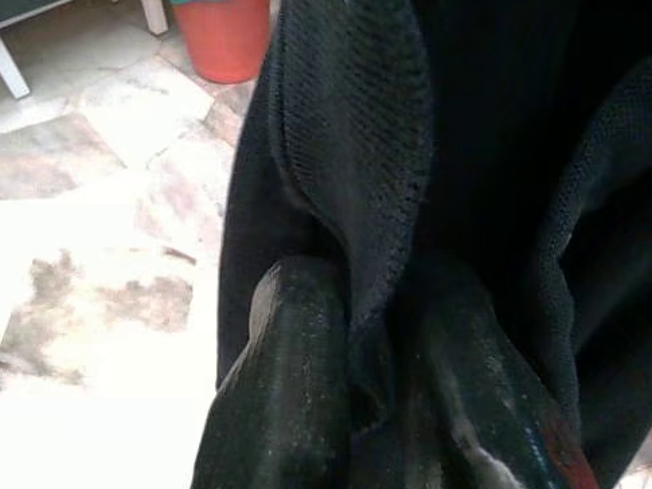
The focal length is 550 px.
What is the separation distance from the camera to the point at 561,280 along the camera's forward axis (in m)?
0.089

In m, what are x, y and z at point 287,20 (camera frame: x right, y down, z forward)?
(-0.005, -0.028, 0.068)

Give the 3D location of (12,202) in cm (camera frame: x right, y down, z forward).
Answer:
(-61.2, -8.3, 106.5)

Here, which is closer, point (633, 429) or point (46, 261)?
point (633, 429)

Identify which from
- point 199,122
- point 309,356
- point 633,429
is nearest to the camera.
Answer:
point 309,356

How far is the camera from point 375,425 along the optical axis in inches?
3.05

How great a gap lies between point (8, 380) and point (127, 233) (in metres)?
0.313

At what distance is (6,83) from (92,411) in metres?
0.818

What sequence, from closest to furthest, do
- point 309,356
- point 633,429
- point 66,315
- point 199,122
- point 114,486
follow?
point 309,356, point 633,429, point 114,486, point 66,315, point 199,122

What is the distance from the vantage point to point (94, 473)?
2.474ft

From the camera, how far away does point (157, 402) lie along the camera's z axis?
32.07 inches

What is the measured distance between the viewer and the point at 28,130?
119.3cm

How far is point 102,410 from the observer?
2.650ft

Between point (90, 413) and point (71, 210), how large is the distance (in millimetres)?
421

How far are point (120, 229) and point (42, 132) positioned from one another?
0.365 m

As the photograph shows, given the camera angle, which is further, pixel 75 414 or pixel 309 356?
pixel 75 414

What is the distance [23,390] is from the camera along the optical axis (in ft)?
2.720

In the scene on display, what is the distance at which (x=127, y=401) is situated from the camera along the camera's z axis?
815 mm

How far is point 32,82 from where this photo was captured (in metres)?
1.296

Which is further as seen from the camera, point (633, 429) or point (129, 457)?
point (129, 457)

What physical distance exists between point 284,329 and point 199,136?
1.156 meters

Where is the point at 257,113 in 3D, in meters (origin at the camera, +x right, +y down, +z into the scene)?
(-0.011, -0.021, 0.086)

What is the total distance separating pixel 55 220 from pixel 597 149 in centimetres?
109.5
